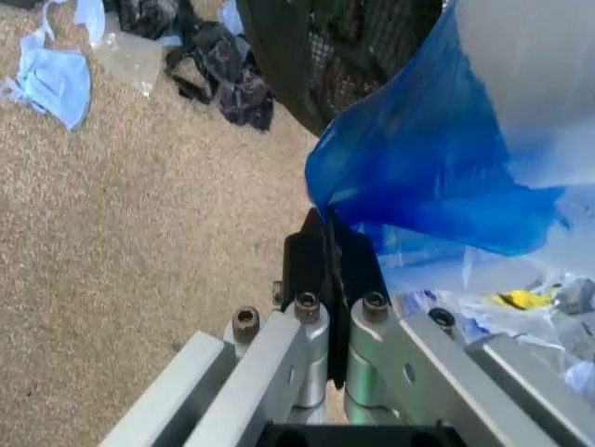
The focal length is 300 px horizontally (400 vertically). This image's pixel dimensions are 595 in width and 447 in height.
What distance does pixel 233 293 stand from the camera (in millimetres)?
371

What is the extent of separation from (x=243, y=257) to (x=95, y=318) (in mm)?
164

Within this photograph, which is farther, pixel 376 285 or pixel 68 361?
pixel 68 361

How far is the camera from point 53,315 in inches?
10.33

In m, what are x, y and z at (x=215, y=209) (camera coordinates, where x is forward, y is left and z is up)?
(0.370, 0.101, 0.016)

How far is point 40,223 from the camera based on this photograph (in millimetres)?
265

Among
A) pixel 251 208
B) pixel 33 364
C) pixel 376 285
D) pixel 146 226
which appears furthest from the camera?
pixel 251 208

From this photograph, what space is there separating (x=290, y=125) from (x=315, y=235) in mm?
358

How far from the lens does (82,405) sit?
26.7cm

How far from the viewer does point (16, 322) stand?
24.8cm

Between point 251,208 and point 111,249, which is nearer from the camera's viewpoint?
point 111,249

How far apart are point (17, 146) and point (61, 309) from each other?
115 mm

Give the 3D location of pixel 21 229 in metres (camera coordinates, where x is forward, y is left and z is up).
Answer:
(0.257, 0.240, -0.002)

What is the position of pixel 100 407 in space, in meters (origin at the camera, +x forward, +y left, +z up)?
(0.276, 0.183, -0.125)

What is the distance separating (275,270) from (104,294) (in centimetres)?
20.1

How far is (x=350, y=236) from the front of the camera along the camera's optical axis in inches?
4.59

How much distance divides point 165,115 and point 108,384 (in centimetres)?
21.9

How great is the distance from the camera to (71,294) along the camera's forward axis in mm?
272

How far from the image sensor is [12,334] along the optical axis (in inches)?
9.69

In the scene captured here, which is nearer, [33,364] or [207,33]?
[33,364]

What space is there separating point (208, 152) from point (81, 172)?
134 millimetres

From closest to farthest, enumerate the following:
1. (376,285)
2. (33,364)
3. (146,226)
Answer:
1. (376,285)
2. (33,364)
3. (146,226)

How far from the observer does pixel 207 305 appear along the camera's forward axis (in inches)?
13.75
